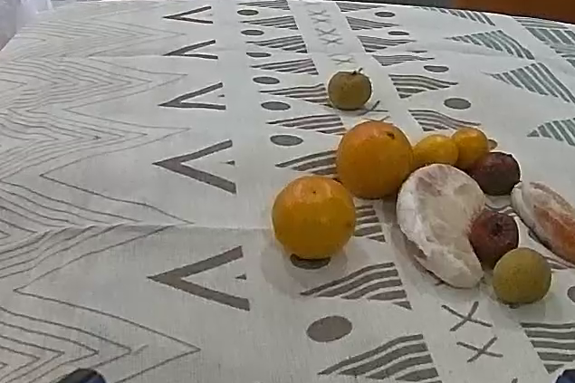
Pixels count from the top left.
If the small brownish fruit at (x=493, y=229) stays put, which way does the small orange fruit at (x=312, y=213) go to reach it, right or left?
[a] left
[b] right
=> [b] right
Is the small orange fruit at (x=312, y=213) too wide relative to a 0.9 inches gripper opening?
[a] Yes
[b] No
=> [a] Yes
